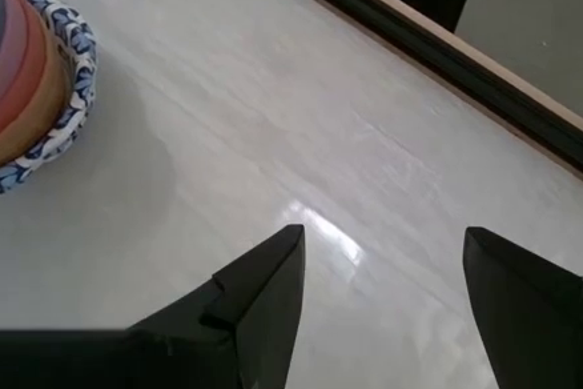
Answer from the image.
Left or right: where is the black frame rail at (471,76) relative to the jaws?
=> right
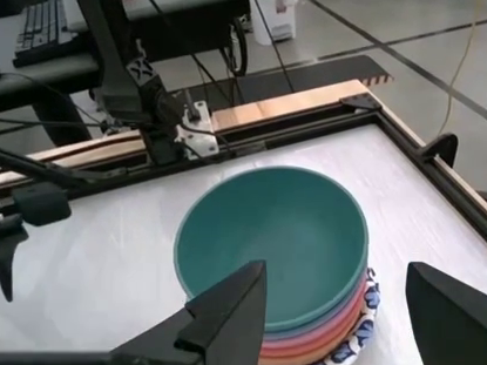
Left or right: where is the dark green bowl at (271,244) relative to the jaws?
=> left
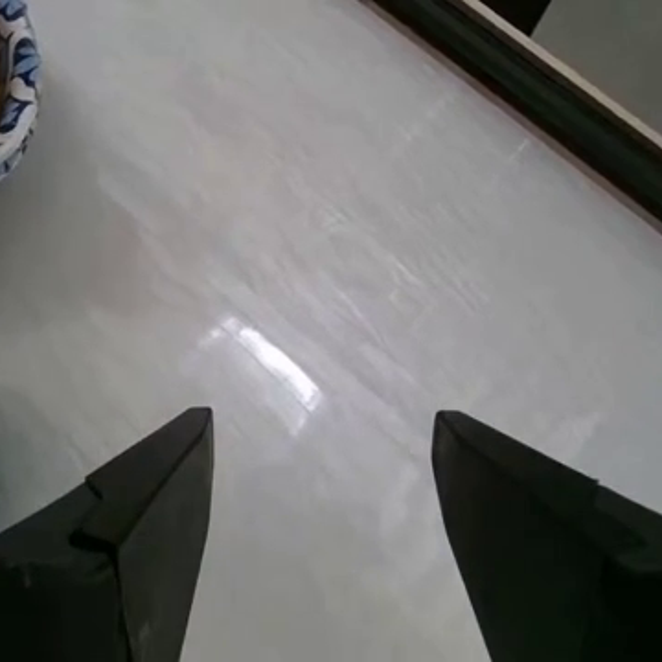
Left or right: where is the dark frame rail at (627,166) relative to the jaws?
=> right
